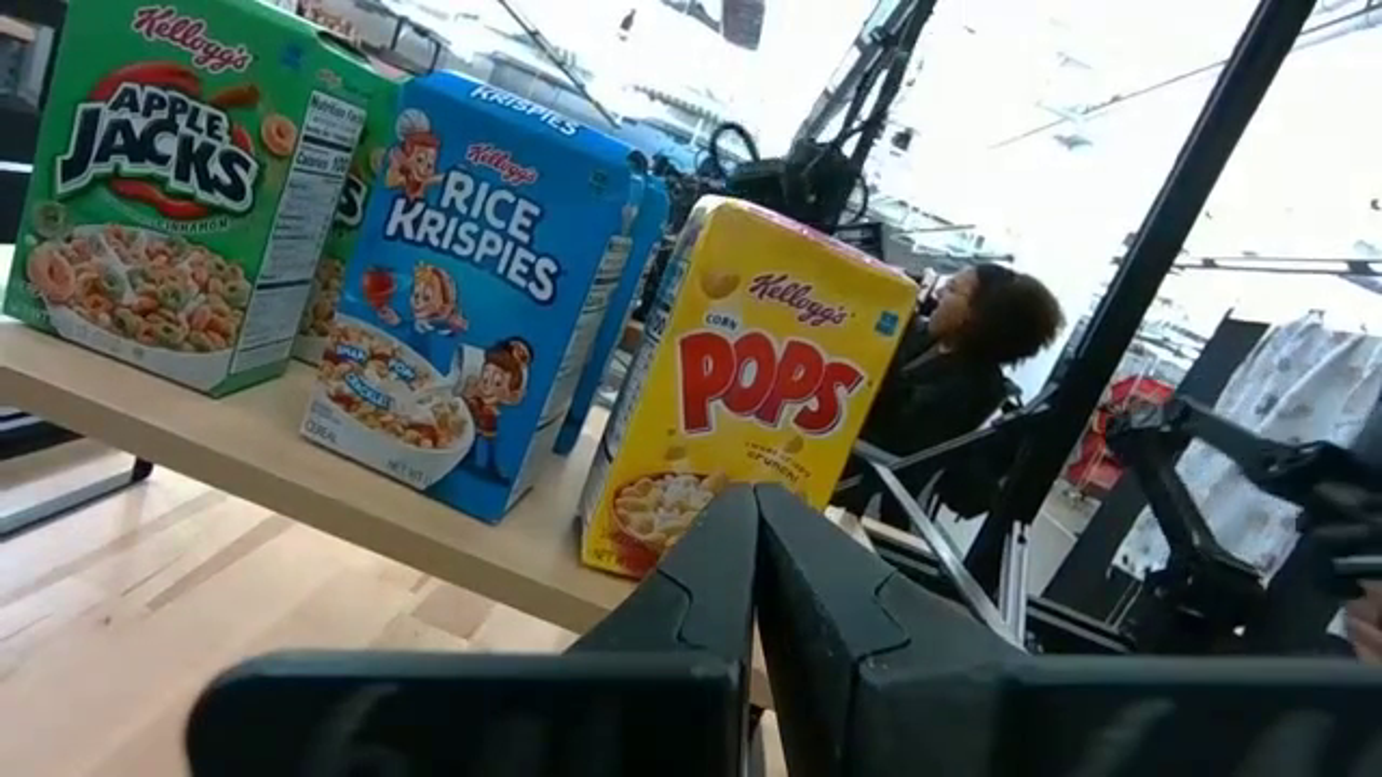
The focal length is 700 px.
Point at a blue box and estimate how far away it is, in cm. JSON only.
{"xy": [491, 249], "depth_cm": 21.5}
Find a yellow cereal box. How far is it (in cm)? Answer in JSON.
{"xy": [780, 314], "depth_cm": 22.0}
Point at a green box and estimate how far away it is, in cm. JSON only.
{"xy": [208, 98], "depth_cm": 21.5}
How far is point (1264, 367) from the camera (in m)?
2.967
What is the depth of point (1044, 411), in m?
0.745
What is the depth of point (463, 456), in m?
0.226
